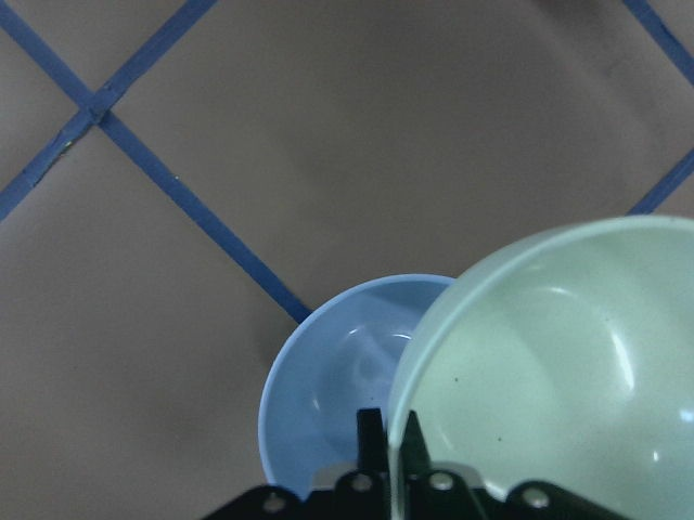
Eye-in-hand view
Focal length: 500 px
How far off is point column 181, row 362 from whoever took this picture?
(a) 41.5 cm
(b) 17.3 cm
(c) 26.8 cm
c
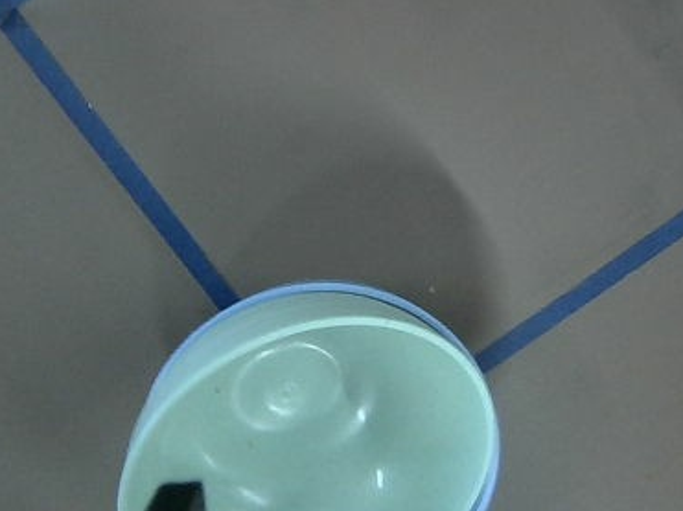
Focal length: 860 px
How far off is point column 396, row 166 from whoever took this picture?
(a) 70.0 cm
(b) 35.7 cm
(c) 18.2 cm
b
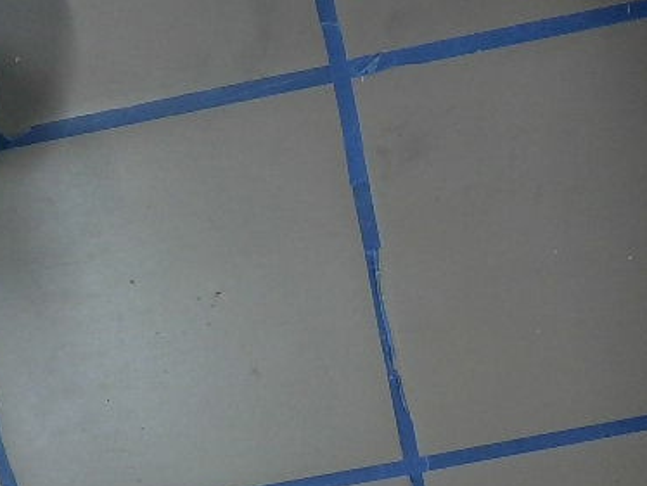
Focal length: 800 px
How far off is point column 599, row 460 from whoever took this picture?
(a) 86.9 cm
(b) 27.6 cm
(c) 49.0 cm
c
